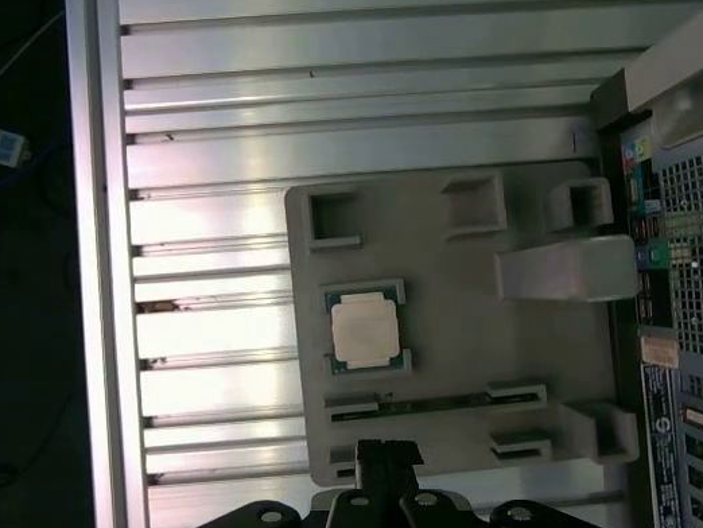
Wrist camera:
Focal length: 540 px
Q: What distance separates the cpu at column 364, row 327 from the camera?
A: 0.354 metres
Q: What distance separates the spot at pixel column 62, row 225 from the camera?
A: 1.167 metres
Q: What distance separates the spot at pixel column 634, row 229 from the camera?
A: 0.356 metres
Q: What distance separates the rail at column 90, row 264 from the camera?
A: 0.369 metres
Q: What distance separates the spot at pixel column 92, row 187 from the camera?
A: 0.372 metres
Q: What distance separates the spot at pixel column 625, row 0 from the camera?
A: 0.389 metres
